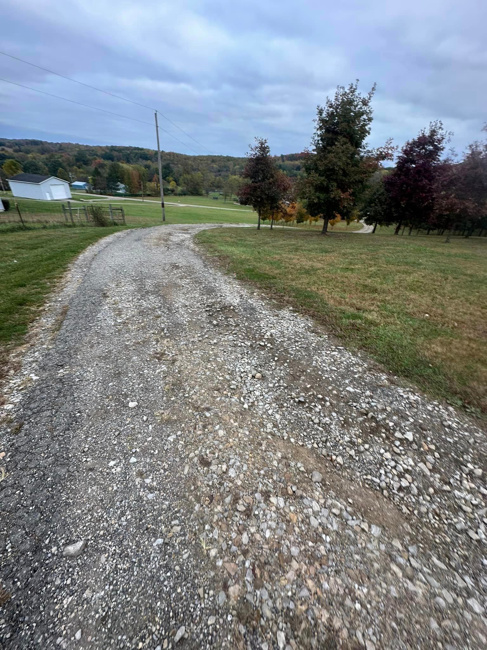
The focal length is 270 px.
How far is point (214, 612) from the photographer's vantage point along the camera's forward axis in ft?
6.64

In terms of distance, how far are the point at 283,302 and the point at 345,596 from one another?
626cm

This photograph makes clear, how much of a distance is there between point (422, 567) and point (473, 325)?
6.25m

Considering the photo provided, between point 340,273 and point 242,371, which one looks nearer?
point 242,371

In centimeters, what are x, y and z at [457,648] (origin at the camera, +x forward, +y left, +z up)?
(188, -146, -221)

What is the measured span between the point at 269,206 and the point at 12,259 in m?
20.3

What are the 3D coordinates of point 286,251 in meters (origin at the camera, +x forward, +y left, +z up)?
(14.99, -2.33, 4.01)

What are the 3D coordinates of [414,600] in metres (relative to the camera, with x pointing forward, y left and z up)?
(2.13, -1.33, -2.13)

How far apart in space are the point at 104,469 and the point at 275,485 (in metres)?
1.86

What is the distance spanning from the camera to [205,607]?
2.04 meters

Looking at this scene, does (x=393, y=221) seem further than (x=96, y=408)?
Yes

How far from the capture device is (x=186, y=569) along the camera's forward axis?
2.27 m

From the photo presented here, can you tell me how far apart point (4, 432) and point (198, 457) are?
2.44 m

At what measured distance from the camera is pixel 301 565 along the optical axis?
2.32 m

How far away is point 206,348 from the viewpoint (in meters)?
5.37

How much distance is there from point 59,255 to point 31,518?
37.4ft

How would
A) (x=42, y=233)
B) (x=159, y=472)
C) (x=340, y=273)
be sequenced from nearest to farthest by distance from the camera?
(x=159, y=472) < (x=340, y=273) < (x=42, y=233)

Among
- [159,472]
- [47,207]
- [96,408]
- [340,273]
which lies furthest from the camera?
[47,207]

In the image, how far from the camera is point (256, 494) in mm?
2846

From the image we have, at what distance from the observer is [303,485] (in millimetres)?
2967

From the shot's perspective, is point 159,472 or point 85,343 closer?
point 159,472

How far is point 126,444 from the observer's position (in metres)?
3.30

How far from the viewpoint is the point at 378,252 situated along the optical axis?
15.6m
